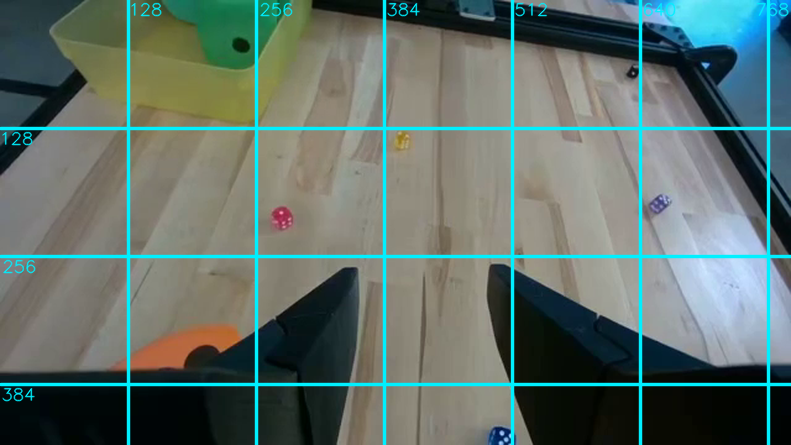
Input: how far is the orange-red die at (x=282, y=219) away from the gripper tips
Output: roughly 243 mm
